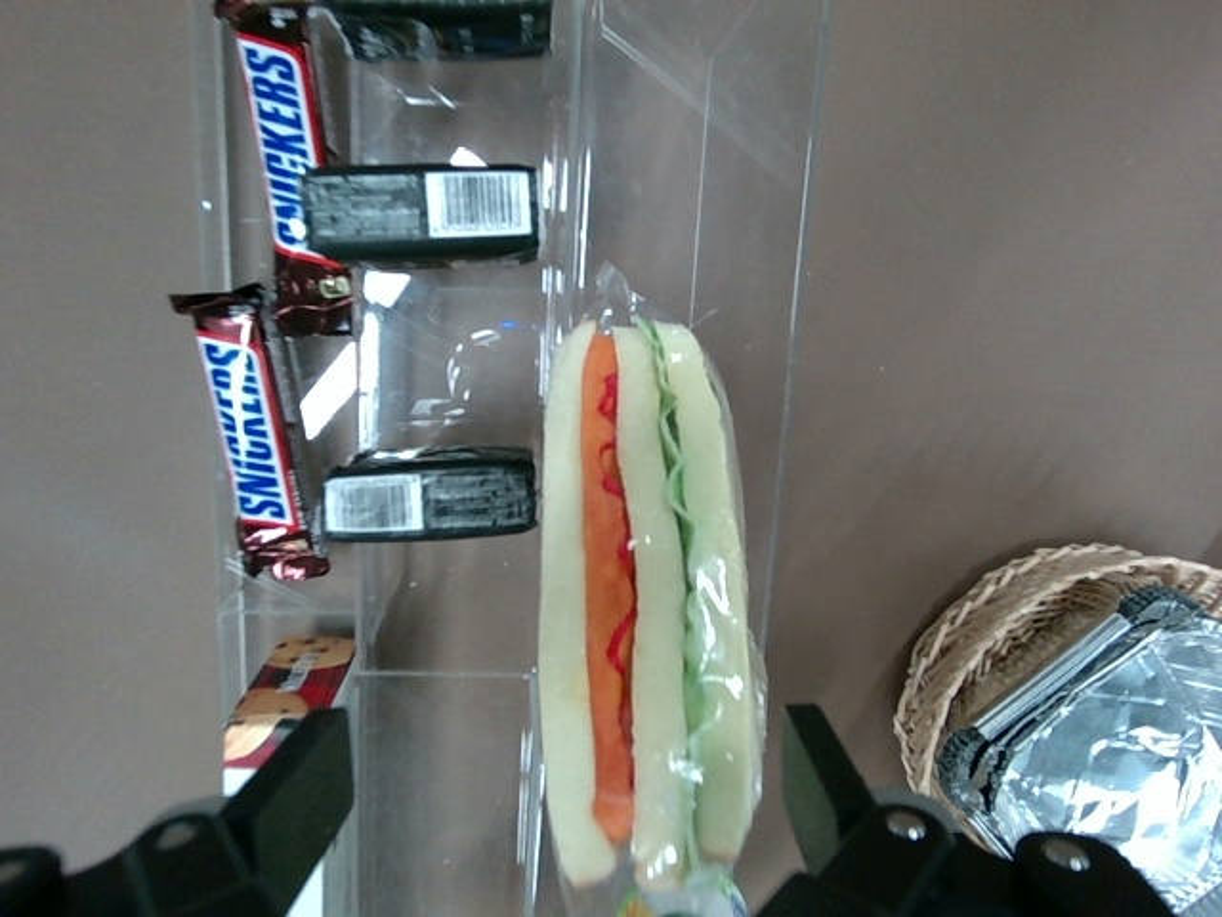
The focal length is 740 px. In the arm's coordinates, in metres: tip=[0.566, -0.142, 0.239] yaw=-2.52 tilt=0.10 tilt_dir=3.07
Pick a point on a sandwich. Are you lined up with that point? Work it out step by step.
Sandwich: pixel (652, 696)
Spot straight below the gripper: (572, 658)
Offset right in the image ≈ 0.018 m
Offset up in the image ≈ -0.006 m
Image right, in the arm's axes = (cos(yaw), sin(yaw)) = (cos(-2.52), sin(-2.52)) = (-0.813, -0.582)
Image up, in the arm's axes = (-sin(yaw), cos(yaw)) = (0.582, -0.813)
Move = offset right × image right + offset up × image up = 0.018 × (-0.813, -0.582) + (-0.006) × (0.582, -0.813) = (-0.018, -0.006) m
New position = tip + move = (0.566, -0.142) + (-0.018, -0.006) = (0.548, -0.148) m
Distance to move = √((-0.018)² + (-0.006)²) = 0.019 m
Lined up (within 0.02 m)? 0.019 < 0.02, so yes
